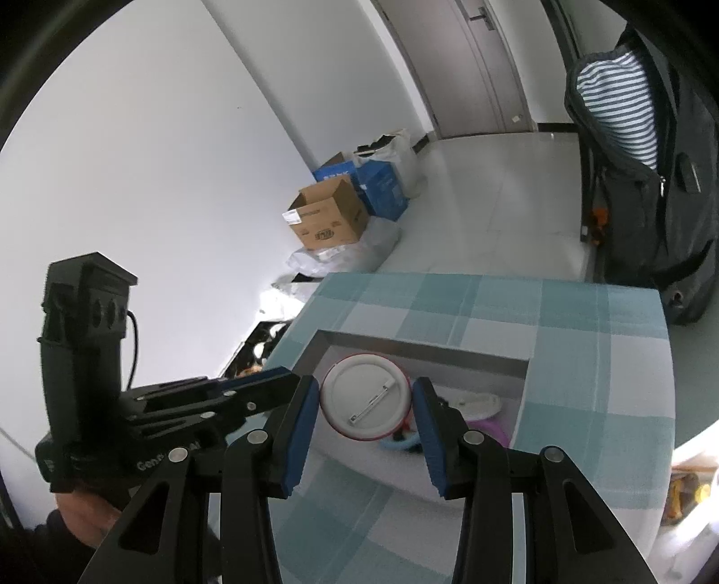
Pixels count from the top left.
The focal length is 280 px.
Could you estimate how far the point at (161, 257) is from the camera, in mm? Roughly 756 millimetres from the viewpoint.
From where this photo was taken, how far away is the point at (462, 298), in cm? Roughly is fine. It's about 29 centimetres away.
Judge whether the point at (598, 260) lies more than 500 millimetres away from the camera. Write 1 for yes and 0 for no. 1
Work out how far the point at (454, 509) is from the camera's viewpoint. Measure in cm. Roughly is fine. About 15 centimetres from the camera.
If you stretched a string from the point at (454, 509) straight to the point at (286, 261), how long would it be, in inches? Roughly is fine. Just about 46 inches.
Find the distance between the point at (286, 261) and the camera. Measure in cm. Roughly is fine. It's about 117 centimetres away.
